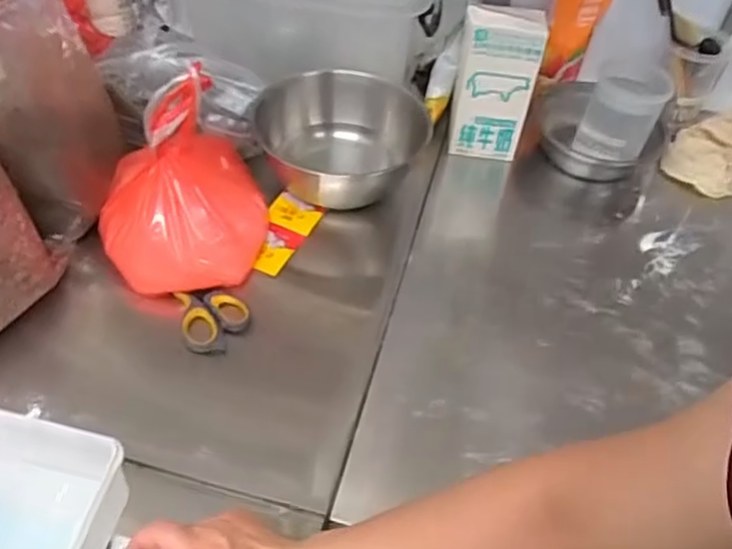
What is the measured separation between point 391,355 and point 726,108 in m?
0.657

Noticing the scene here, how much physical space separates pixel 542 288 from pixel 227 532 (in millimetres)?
470

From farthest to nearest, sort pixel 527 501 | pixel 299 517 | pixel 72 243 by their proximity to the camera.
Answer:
pixel 72 243, pixel 299 517, pixel 527 501

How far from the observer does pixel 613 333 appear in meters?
0.747

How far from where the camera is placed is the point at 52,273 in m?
0.697

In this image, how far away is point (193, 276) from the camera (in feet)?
2.388

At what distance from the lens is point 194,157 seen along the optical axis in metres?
0.738

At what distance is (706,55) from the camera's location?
0.907 m

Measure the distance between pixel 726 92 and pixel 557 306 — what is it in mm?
456

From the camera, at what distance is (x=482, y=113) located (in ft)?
2.934

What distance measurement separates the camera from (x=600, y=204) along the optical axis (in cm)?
91.2

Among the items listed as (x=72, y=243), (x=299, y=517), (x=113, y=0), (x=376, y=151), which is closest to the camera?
(x=299, y=517)

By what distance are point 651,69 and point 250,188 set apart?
1.875 ft

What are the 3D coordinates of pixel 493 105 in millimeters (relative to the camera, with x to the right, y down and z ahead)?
(169, -224, 881)

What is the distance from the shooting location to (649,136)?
897mm

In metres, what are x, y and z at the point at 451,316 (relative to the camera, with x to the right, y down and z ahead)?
(0.097, 0.048, 0.754)

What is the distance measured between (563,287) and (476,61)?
30.2cm

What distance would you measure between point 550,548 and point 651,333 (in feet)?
1.400

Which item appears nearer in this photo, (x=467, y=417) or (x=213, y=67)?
(x=467, y=417)

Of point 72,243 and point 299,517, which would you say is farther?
point 72,243

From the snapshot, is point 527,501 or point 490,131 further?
point 490,131

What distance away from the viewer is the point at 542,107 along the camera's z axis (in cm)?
98.8

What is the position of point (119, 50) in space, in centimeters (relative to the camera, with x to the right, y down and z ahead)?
(-31.6, -28.7, 85.3)
